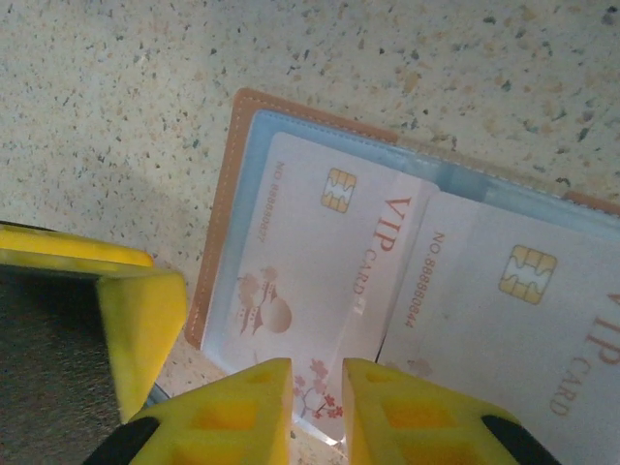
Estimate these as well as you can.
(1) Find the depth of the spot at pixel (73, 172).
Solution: Roughly 20 centimeters
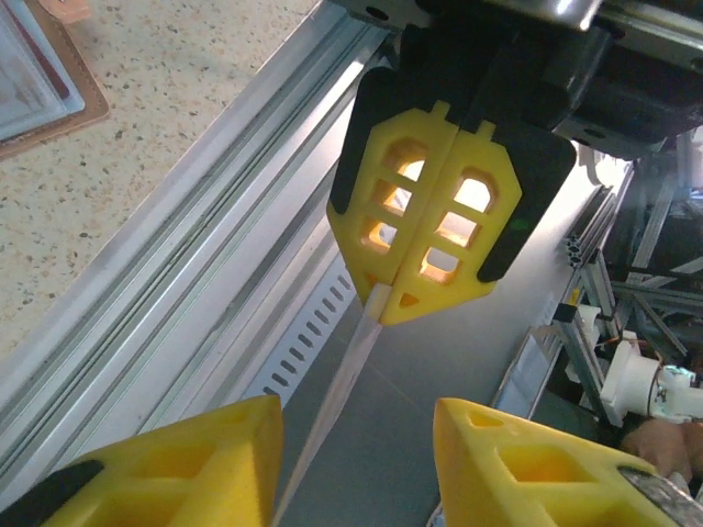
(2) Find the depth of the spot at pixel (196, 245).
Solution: Roughly 25 centimeters
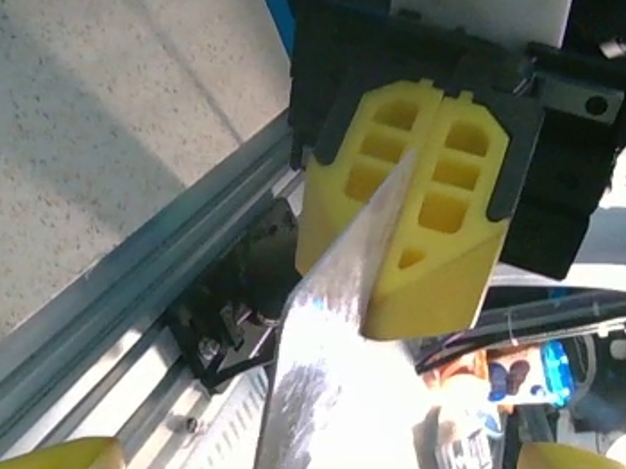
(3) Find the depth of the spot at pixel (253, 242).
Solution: Roughly 52 centimeters
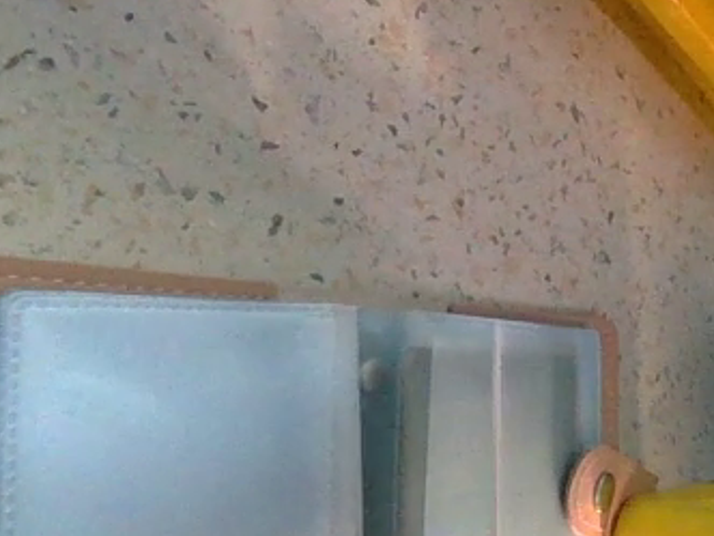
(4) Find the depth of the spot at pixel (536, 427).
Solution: Roughly 18 centimeters
